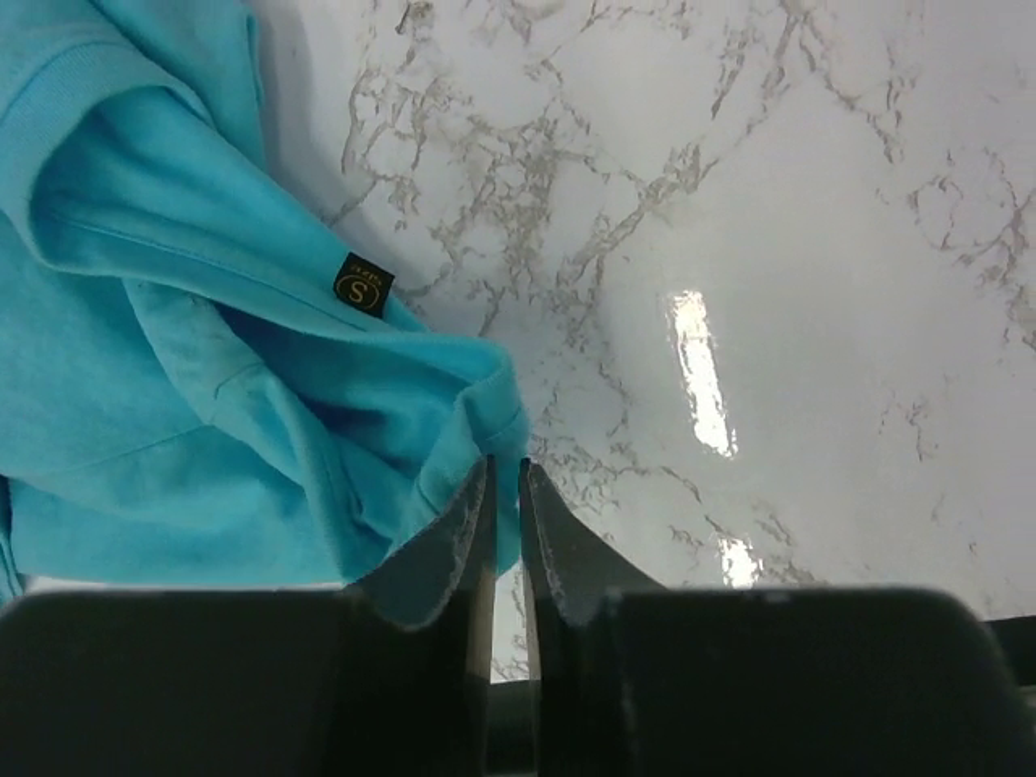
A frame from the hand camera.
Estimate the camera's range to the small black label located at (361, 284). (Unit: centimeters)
about 19.9 centimeters
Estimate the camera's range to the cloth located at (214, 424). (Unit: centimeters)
about 18.7 centimeters
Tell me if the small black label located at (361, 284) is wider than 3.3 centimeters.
no
